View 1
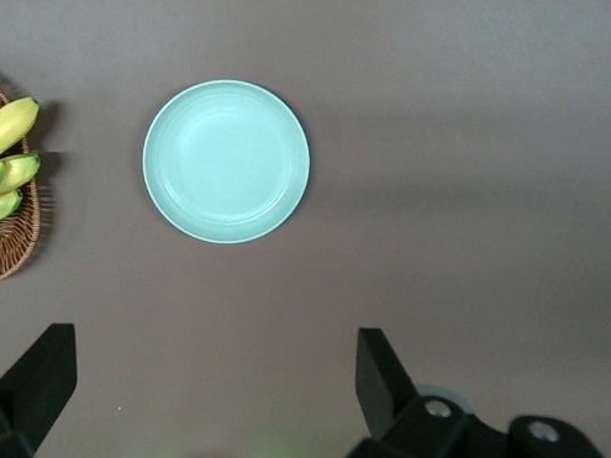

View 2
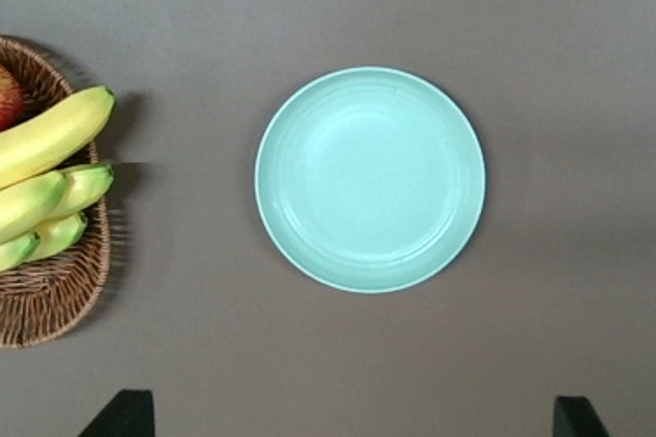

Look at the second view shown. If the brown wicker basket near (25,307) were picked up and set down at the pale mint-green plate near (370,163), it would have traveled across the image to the right.
